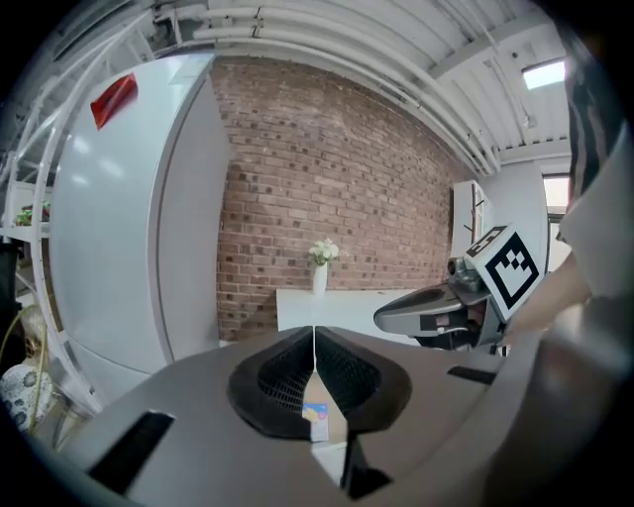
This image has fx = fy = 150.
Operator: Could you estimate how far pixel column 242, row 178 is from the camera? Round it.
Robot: It's roughly 77 cm from the lens.
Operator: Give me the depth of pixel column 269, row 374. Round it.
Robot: I'd estimate 6 cm.
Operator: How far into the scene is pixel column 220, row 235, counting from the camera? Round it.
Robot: 77 cm, roughly.
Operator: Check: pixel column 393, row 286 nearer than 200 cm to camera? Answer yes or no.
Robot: yes
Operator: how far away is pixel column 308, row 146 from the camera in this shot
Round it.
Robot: Maybe 86 cm.
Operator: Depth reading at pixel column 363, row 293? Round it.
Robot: 103 cm or so.
